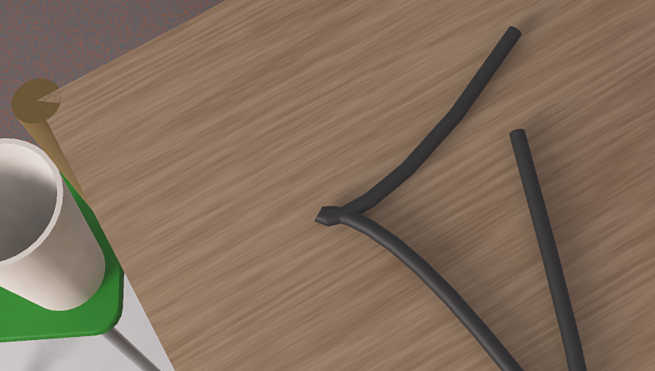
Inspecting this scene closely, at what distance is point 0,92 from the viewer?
1875mm

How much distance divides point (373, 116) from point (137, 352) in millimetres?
361

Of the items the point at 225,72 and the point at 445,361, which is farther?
the point at 225,72

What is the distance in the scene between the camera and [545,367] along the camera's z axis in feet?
1.076

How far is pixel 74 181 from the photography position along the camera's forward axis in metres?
0.433

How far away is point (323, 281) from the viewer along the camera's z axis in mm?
346

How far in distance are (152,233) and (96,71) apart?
7.3cm

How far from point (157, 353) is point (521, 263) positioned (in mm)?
531

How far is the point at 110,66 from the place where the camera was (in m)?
0.389

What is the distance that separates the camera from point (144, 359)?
689 mm

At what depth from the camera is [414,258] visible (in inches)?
13.41

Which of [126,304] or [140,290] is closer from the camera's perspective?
[140,290]

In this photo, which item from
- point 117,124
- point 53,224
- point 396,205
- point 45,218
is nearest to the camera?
point 396,205

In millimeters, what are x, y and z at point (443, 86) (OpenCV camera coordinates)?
(43, -37, 372)

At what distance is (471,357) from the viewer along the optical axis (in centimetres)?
33.1

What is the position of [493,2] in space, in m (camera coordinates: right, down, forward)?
(0.064, -0.070, 0.384)

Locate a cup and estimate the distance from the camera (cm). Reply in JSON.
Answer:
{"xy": [64, 243], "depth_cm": 51.8}

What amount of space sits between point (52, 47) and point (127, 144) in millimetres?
1612
